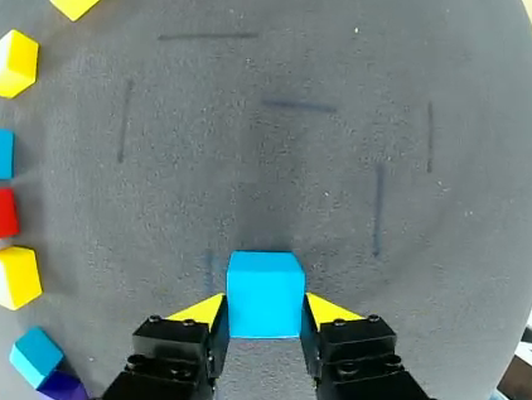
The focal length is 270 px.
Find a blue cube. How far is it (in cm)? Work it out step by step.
Location: (264, 279)
Edges: (227, 294), (303, 294)
Span in pixels = 303 - 227 = 76 px
Real span ≈ 2.8 cm
Distance = focal length * real span / span in pixels = 270 * 2.8 / 76 = 9.9 cm
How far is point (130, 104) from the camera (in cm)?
11.4
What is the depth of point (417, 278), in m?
0.134
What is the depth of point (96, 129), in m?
0.114
